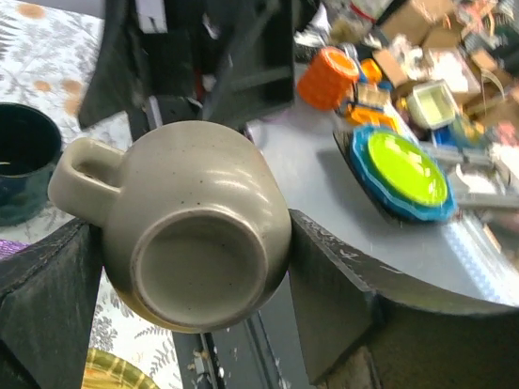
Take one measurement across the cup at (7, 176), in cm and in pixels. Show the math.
Actual size: about 11.3 cm
Edges: (7, 103), (7, 225)
Size in the image = 225 - 103 = 122 px
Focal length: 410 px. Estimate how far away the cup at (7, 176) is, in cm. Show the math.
Distance = focal length * actual size / size in the image = 410 * 11.3 / 122 = 38.0 cm
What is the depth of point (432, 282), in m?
0.572
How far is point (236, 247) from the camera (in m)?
0.112
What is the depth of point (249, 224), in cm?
11.0
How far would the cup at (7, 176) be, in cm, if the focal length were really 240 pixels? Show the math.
Distance = focal length * actual size / size in the image = 240 * 11.3 / 122 = 22.2 cm
